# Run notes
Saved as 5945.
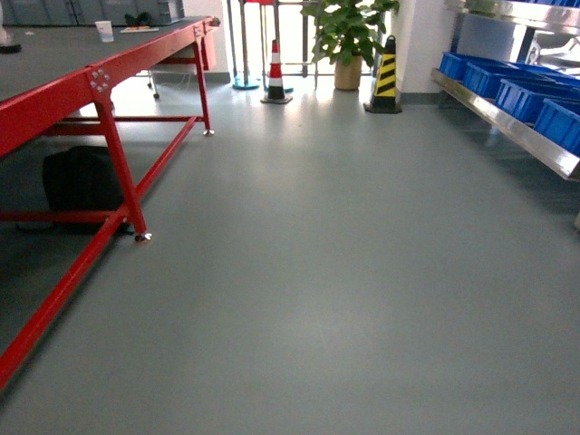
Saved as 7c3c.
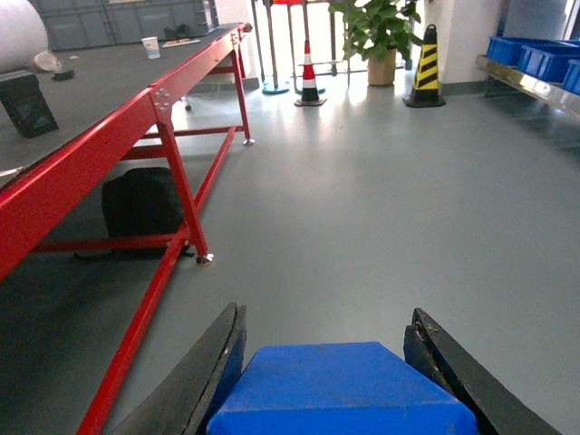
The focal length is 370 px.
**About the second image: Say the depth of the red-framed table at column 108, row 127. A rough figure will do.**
934 millimeters

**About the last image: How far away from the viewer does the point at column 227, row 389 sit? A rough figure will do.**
78 millimeters

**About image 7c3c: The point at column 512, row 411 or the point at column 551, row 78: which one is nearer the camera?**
the point at column 512, row 411

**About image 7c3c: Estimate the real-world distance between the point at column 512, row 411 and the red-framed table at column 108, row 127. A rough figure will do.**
1055 millimeters

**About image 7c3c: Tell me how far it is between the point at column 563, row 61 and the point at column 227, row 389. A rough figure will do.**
2992 millimeters

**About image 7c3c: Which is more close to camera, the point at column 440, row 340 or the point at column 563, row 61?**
the point at column 440, row 340

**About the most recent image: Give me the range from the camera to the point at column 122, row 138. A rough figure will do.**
997 millimeters

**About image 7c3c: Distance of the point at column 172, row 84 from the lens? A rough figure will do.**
1352 millimeters

